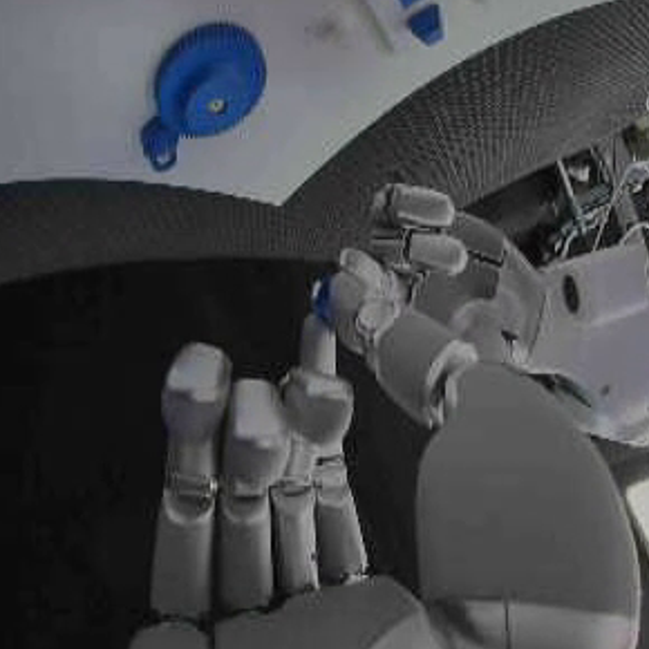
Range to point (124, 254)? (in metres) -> 0.253
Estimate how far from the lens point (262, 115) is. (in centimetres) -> 20.2
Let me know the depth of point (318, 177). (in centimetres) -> 31.8
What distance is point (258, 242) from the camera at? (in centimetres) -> 39.4
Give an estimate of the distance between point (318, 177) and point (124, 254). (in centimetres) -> 20.1
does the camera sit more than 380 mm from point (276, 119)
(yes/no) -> No
